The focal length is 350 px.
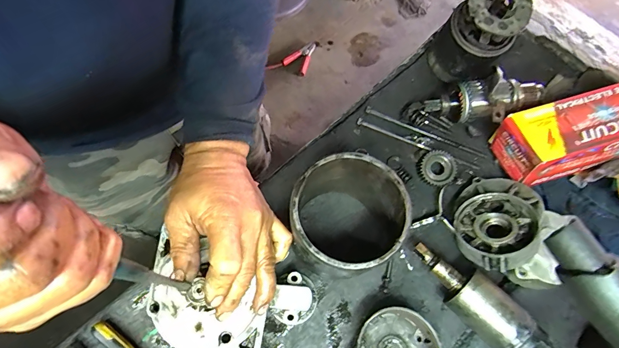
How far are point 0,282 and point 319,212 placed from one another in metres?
0.33

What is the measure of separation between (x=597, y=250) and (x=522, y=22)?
0.984 feet

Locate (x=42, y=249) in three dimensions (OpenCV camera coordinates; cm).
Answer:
(-10.3, 2.9, 13.4)

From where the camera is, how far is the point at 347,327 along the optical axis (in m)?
0.38

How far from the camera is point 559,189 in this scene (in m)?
0.42

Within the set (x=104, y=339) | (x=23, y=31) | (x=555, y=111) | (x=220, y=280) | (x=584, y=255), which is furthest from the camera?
(x=555, y=111)

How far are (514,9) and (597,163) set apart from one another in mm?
204

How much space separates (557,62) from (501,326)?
37.7 centimetres

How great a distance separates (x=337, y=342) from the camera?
14.79 inches

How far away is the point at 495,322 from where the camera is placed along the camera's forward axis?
34.3 cm

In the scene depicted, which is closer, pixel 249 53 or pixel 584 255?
pixel 584 255

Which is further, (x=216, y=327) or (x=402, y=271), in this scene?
(x=402, y=271)

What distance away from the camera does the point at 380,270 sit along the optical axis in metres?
0.40

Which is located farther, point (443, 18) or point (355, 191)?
point (443, 18)

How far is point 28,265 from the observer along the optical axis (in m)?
0.13

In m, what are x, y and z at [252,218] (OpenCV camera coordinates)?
(-0.050, 0.039, 0.300)

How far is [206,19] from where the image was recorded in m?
0.29

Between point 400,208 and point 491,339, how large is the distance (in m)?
0.16

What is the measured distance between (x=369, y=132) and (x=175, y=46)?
25.6cm

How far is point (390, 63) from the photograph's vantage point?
144.4 centimetres

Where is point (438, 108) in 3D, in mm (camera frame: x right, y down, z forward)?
(167, -85, 448)

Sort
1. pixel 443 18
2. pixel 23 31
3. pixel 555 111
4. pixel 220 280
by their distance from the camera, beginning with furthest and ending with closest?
pixel 443 18 > pixel 555 111 > pixel 220 280 > pixel 23 31

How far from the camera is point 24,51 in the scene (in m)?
0.22
